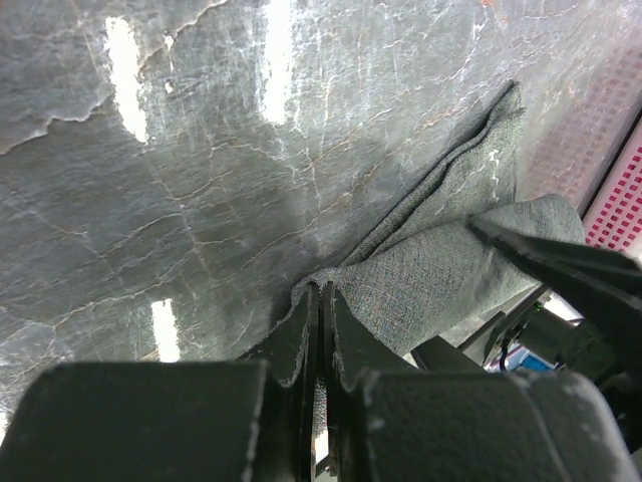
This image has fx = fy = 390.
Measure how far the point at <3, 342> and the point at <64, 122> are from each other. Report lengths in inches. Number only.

2.2

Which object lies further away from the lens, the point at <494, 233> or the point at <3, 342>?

point at <494, 233>

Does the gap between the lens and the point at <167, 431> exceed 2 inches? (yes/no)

no

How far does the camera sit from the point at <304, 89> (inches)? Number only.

4.6

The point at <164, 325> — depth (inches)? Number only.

4.8

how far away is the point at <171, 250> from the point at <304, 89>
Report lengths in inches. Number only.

2.4

